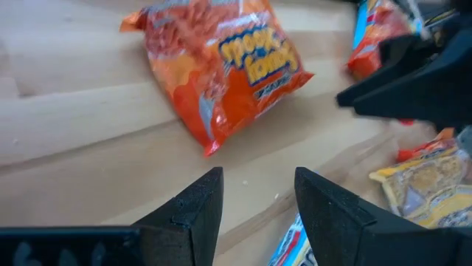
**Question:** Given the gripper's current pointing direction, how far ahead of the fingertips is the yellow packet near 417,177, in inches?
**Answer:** 5.9

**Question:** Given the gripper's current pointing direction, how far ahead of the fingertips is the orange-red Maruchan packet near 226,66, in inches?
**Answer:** 3.7

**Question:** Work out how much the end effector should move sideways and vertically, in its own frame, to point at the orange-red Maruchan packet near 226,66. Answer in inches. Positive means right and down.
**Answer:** (-0.8, -1.7)

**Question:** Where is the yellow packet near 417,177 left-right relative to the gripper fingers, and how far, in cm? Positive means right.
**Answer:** +20.1

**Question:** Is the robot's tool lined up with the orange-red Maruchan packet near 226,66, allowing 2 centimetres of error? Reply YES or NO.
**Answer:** NO.

